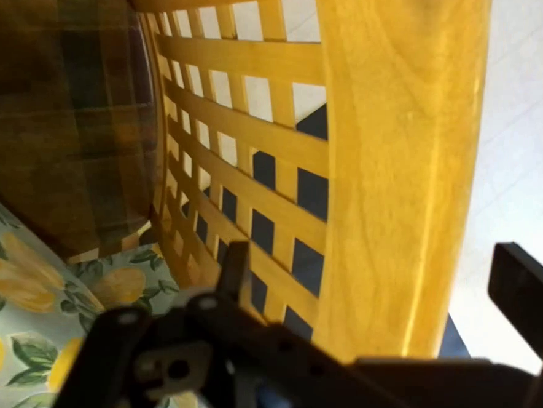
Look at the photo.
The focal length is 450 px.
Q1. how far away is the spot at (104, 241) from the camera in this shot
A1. 70.6 cm

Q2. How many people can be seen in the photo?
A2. None.

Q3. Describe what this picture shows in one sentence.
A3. A wooden chair with a woven-looking lattice back is seen up close over a pale floor, with lemon-patterned fabric at the lower left and parts of a black gripper in front.

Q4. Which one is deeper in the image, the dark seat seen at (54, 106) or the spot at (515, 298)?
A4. the dark seat seen at (54, 106)

